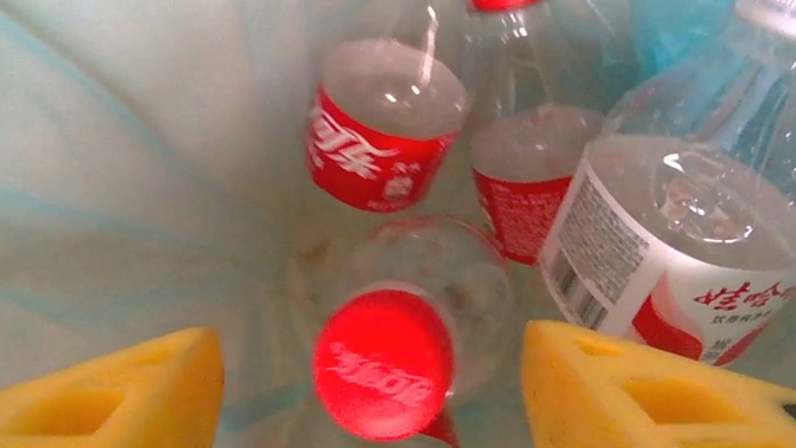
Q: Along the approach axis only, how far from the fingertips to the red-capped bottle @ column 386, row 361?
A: 0.012 meters
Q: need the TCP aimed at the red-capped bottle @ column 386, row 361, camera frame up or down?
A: down
